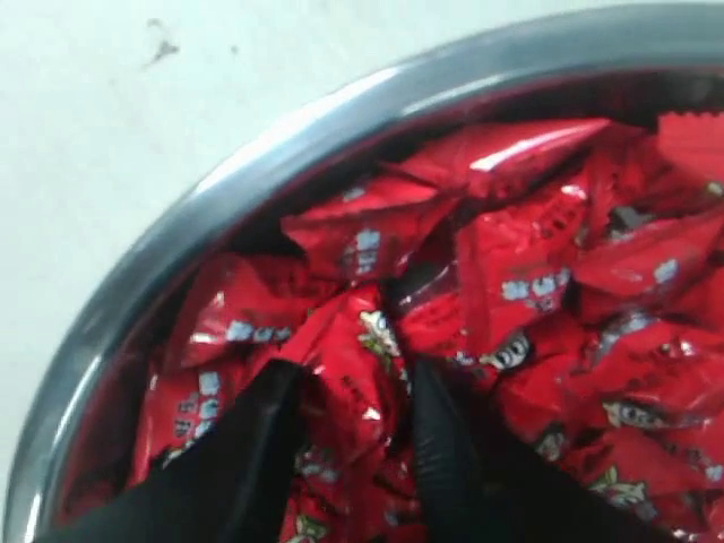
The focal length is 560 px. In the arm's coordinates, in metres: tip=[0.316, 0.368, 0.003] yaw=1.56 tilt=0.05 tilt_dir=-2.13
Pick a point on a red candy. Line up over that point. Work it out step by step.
Red candy: pixel (244, 299)
Where the gripper would land: (357, 396)
Offset right in the image ≈ -0.021 m
Offset up in the image ≈ 0.026 m
Image right, in the arm's axes = (cos(yaw), sin(yaw)) = (cos(1.56), sin(1.56)) = (0.011, 1.000)
Image up, in the arm's axes = (-sin(yaw), cos(yaw)) = (-1.000, 0.011)
Move = offset right × image right + offset up × image up = -0.021 × (0.011, 1.000) + 0.026 × (-1.000, 0.011) = (-0.026, -0.021) m
Target = tip + move = (0.316, 0.368) + (-0.026, -0.021) = (0.290, 0.347) m
Length of the move = √((-0.026)² + (-0.021)²) = 0.033 m
Lined up to begin with (within 0.02 m)? 0.033 ≥ 0.02, so no
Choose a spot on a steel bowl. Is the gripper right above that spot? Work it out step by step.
Steel bowl: pixel (635, 62)
Where the gripper would land: (357, 396)
Offset right in the image ≈ 0.040 m
Offset up in the image ≈ 0.069 m
Image right, in the arm's axes = (cos(yaw), sin(yaw)) = (cos(1.56), sin(1.56)) = (0.011, 1.000)
Image up, in the arm's axes = (-sin(yaw), cos(yaw)) = (-1.000, 0.011)
Move = offset right × image right + offset up × image up = 0.040 × (0.011, 1.000) + 0.069 × (-1.000, 0.011) = (-0.069, 0.041) m
Target = tip + move = (0.316, 0.368) + (-0.069, 0.041) = (0.247, 0.409) m
Length of the move = √((-0.069)² + 0.041²) = 0.080 m
Lined up (within 0.02 m)? 0.080 ≥ 0.02, so no
